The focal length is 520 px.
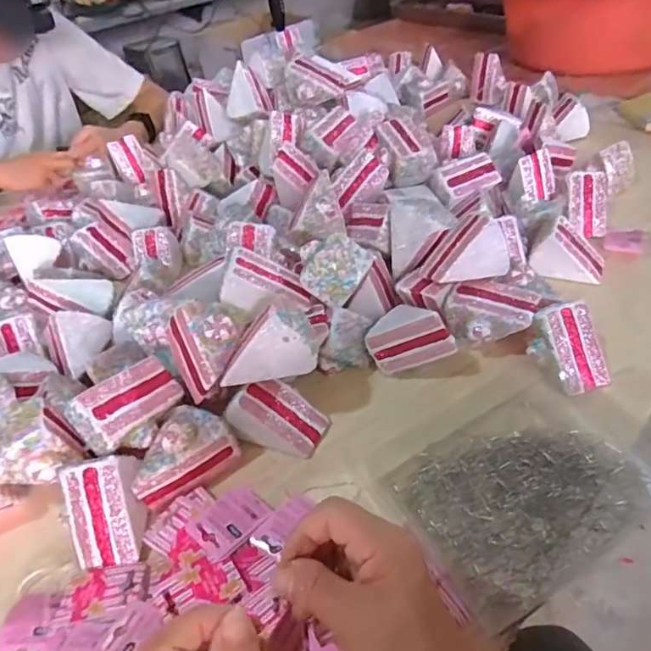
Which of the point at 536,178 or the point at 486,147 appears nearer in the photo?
the point at 536,178

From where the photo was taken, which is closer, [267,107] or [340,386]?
[340,386]

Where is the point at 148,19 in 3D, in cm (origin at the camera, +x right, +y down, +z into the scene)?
(-77.1, -136.6, 255.2)

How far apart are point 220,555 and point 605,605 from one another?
91.8 centimetres

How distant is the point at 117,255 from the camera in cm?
77.4

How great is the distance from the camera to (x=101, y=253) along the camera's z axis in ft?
2.53

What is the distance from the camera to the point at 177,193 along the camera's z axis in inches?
32.53

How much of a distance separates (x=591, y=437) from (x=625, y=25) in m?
0.88

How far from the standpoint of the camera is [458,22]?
52.48 inches

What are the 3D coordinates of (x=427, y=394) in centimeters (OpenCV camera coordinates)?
(10.6, 7.1, 52.1)

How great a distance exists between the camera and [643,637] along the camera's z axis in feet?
2.98

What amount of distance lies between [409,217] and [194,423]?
29.9 cm

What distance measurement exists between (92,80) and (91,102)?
0.05m

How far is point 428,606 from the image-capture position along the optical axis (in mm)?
234

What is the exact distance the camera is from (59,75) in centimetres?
116.2

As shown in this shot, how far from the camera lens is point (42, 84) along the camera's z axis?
3.782 feet

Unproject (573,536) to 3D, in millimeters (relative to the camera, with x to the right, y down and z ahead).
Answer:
(197, 168, 383)

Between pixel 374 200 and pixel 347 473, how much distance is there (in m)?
0.36

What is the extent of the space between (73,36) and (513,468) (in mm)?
1172

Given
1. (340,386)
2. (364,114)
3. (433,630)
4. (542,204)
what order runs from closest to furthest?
(433,630) → (340,386) → (542,204) → (364,114)

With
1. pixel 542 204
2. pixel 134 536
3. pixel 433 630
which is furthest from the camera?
pixel 542 204

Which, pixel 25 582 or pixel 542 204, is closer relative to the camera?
pixel 25 582

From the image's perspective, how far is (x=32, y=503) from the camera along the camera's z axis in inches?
20.39
